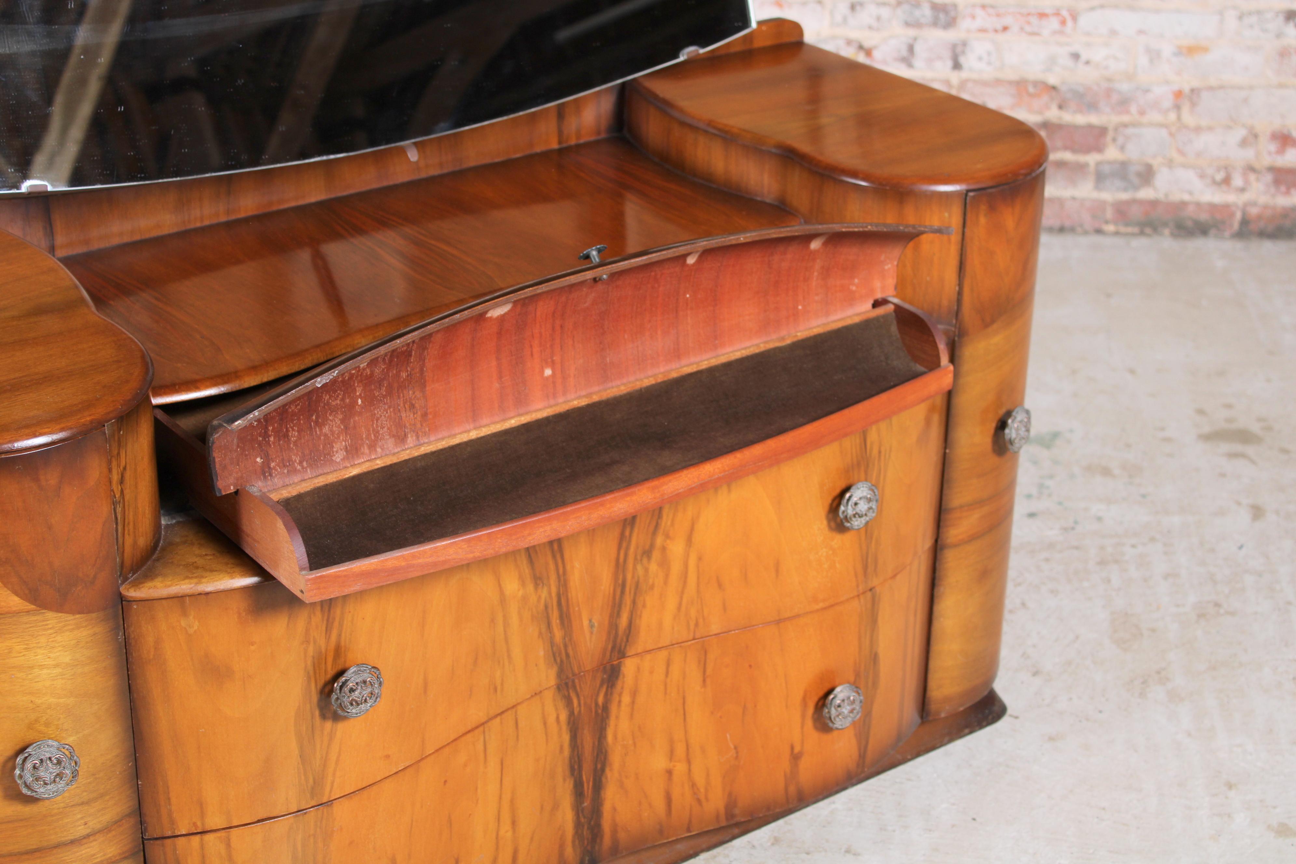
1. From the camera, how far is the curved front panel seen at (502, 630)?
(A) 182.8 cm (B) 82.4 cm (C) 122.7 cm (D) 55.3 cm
(A) 182.8 cm
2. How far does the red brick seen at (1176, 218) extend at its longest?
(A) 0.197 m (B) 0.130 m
(A) 0.197 m
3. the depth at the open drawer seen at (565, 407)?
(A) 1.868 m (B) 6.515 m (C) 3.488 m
(A) 1.868 m
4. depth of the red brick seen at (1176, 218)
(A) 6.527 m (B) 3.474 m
(B) 3.474 m
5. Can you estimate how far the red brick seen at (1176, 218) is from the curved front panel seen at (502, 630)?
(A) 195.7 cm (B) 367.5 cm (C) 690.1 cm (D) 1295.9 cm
(A) 195.7 cm
